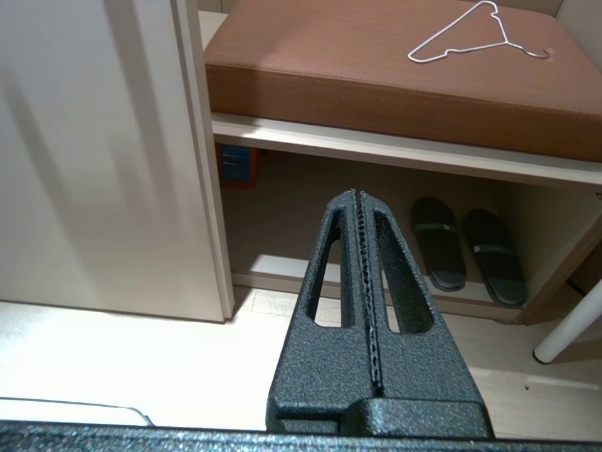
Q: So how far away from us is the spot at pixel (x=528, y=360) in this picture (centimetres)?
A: 85 cm
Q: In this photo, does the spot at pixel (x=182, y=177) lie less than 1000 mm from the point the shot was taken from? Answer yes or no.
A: yes
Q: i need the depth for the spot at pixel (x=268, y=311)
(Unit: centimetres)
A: 90 cm
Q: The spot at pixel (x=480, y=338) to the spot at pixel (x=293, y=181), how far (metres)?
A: 0.61 m
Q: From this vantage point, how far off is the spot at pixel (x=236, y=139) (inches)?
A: 25 in
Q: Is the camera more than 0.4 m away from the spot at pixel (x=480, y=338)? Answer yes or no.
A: yes
